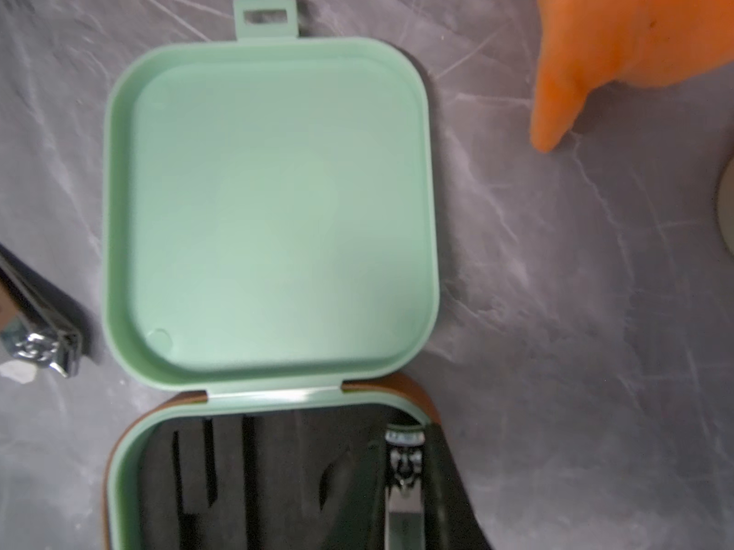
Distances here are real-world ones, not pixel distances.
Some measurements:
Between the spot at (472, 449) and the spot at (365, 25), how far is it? About 153 millimetres.
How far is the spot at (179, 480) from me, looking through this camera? About 115 millimetres.
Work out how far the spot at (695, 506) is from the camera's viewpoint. About 114 millimetres.
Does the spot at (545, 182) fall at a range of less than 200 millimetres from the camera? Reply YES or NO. YES.
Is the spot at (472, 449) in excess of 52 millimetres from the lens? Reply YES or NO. YES.
